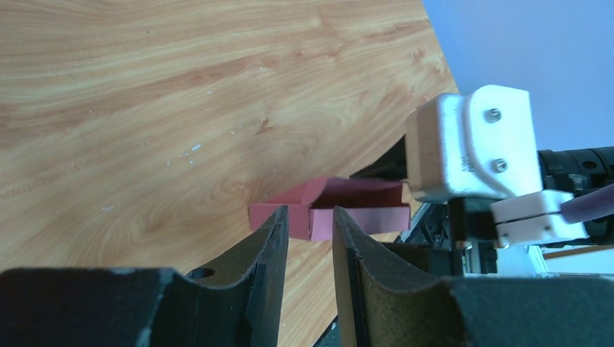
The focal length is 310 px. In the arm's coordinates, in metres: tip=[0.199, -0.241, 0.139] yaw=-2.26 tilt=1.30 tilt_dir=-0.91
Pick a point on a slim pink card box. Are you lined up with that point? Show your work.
Slim pink card box: pixel (369, 196)
Spot straight below the gripper: (205, 239)
Error right in the picture ≈ 0.109 m
Error up in the picture ≈ 0.038 m
Picture right, in the arm's axes = (cos(yaw), sin(yaw)) = (cos(-2.26), sin(-2.26)) = (-0.636, -0.772)
Picture up, in the arm's axes = (-sin(yaw), cos(yaw)) = (0.772, -0.636)
Move = error right · picture right + error up · picture up = 0.109 · (-0.636, -0.772) + 0.038 · (0.772, -0.636) = (-0.040, -0.108) m
Goal = tip + move = (0.199, -0.241) + (-0.040, -0.108) = (0.159, -0.349) m
Distance to move = √((-0.040)² + (-0.108)²) = 0.115 m
Lined up (within 0.02 m)? 0.115 ≥ 0.02, so no
